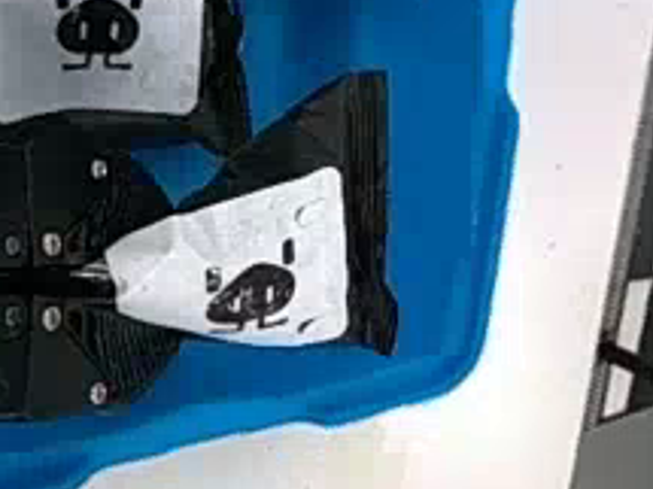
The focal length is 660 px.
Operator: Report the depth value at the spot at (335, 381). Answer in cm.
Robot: Approx. 24.8 cm
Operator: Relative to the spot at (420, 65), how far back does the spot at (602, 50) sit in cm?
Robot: Approx. 10.3 cm
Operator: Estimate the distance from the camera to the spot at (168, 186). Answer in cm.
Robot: Approx. 27.5 cm
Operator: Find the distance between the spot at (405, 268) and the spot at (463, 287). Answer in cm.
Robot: Approx. 2.8 cm
